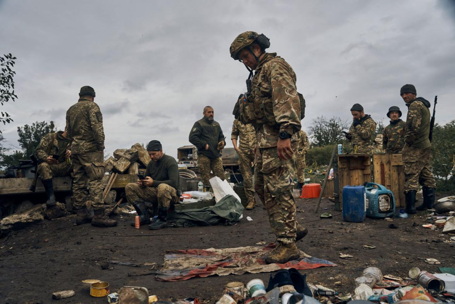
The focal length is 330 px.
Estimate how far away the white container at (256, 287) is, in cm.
260.4
